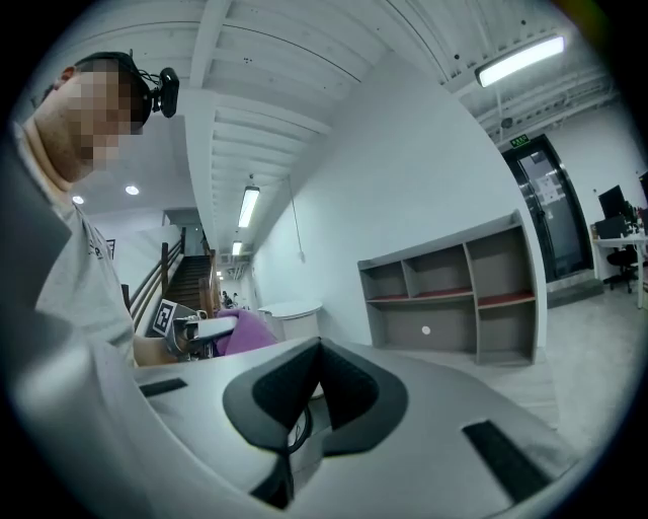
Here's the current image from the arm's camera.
Point <298, 207> is farther from the camera than point <375, 243> by 89 cm.
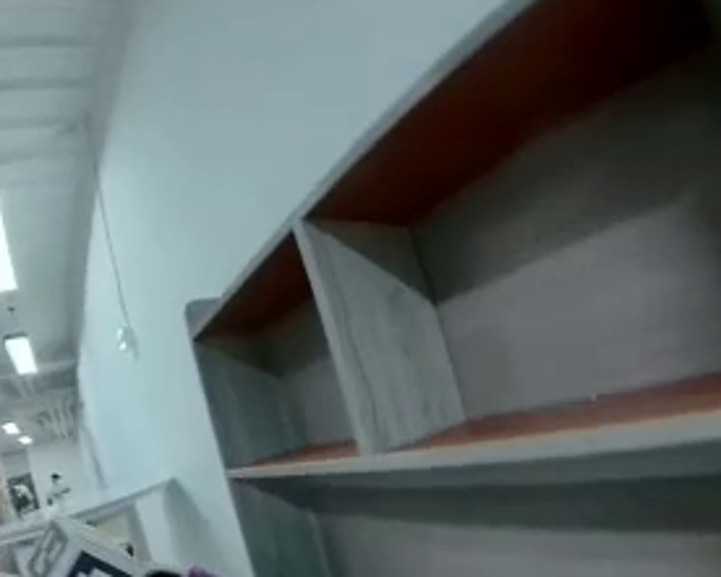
Point <48, 165> is farther from the camera than point <194, 445> by 93 cm.
